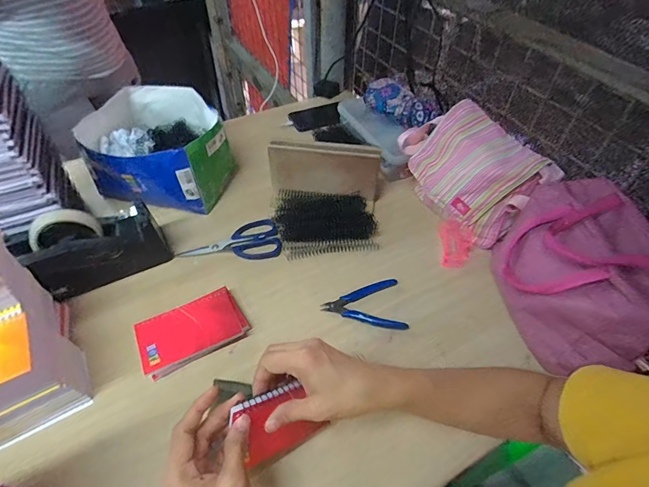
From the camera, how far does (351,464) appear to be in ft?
1.45

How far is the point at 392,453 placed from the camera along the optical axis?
0.45 metres

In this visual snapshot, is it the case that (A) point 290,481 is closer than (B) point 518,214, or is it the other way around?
(A) point 290,481

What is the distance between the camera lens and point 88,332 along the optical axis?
21.63 inches

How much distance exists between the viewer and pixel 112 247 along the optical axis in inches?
22.67

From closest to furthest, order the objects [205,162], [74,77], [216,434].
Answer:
[216,434], [205,162], [74,77]

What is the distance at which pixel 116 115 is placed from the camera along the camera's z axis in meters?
0.75

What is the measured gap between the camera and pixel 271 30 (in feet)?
4.39

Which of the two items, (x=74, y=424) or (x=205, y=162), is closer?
(x=74, y=424)

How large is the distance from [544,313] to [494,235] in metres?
0.18

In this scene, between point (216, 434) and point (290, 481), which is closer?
point (216, 434)

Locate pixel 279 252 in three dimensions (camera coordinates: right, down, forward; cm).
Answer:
(-7.6, 1.5, 63.7)

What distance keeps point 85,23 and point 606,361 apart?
1447 millimetres

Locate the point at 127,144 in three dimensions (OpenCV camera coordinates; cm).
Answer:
(-37.2, -18.7, 70.8)

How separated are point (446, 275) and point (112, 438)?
523 millimetres

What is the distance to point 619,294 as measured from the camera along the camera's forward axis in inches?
16.59

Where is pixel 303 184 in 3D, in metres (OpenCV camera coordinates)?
(-0.039, -0.114, 0.717)

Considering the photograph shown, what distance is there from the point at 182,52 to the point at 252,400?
2475 millimetres

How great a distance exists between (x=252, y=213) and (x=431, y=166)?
350 mm

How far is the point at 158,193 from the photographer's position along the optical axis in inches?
26.06

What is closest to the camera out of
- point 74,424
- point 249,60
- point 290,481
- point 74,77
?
point 290,481

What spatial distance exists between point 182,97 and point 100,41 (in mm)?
639

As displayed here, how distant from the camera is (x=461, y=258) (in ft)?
2.09
